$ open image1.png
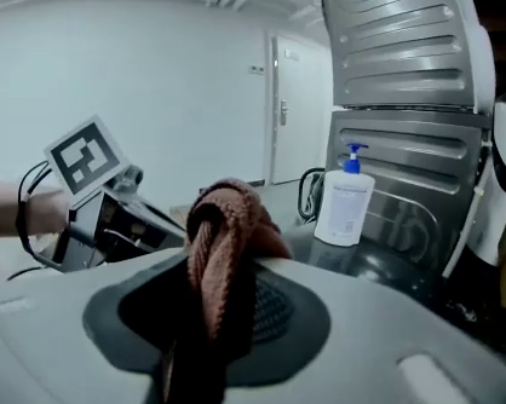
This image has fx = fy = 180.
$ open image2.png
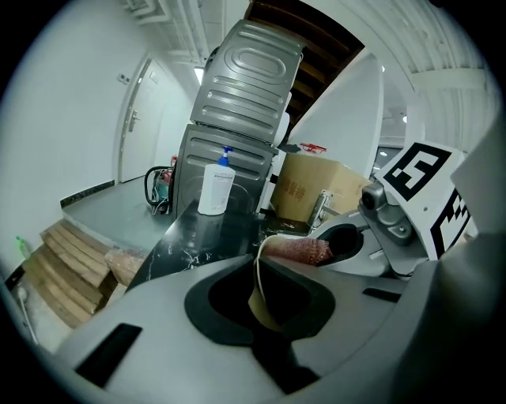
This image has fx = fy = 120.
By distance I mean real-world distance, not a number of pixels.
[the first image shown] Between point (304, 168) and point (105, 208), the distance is 9.7 feet.
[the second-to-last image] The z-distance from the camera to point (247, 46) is 5.6 feet.
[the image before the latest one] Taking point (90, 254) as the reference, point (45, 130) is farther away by 2.5 feet.
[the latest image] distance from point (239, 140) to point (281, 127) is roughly 0.9 feet
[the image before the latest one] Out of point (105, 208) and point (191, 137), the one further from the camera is point (191, 137).
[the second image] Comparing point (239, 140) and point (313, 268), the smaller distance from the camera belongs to point (313, 268).
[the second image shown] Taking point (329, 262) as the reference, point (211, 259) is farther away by 0.3 feet.
